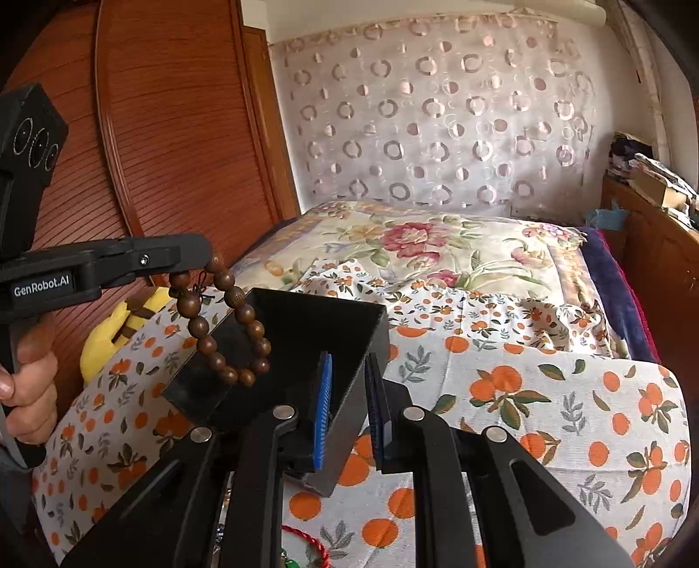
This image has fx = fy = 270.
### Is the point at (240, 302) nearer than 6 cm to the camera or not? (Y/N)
N

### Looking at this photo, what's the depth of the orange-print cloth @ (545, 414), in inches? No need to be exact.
6 in

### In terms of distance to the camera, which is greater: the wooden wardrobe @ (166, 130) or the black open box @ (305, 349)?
The wooden wardrobe

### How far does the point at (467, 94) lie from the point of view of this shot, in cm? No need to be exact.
127 cm

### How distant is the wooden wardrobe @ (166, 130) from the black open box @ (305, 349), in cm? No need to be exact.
96 cm

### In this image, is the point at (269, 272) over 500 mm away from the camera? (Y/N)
Y

